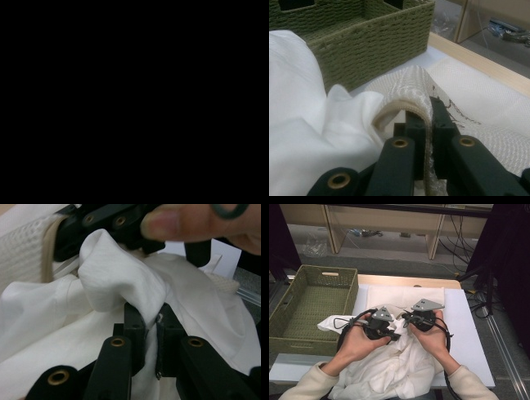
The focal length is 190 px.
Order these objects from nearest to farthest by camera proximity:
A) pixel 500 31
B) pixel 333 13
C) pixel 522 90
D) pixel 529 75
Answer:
pixel 522 90 < pixel 333 13 < pixel 529 75 < pixel 500 31

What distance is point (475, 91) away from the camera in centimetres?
37.2

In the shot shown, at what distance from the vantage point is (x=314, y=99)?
15.6 cm

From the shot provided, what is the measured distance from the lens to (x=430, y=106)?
0.299 feet

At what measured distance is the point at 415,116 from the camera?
0.091 m

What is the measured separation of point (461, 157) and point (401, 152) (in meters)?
0.021

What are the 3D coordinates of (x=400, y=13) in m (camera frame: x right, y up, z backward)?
(0.001, 0.155, -0.347)

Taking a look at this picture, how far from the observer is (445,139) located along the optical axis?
3.07 inches

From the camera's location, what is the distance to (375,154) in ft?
0.360

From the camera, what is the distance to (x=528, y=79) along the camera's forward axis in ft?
1.458

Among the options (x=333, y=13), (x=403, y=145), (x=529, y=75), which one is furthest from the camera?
(x=529, y=75)

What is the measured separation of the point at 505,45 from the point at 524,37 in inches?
9.61

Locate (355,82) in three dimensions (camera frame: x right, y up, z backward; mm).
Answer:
(-84, 30, -365)

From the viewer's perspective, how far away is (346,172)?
0.199 feet

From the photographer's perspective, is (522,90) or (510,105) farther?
(522,90)

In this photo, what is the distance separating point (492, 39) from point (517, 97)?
6.578 ft

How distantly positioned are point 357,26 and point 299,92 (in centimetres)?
18.5

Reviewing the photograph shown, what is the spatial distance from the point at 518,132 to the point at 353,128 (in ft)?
0.961

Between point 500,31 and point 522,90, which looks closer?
point 522,90

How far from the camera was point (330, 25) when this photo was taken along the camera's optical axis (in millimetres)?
531

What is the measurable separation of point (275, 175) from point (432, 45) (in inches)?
19.51

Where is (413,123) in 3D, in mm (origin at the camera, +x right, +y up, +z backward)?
(6, -11, -83)

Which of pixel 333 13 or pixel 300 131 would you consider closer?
pixel 300 131
